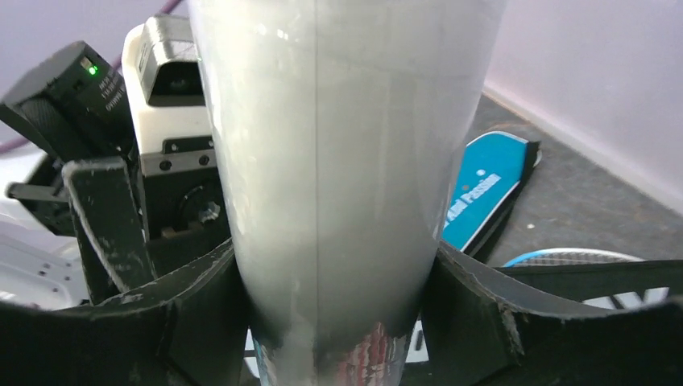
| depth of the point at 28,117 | 187 mm. |
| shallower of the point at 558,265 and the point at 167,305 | The point at 167,305. |
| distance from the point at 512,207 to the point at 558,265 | 110 mm. |
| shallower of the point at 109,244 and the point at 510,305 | The point at 510,305. |
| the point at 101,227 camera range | 145 mm. |
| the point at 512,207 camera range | 510 mm. |
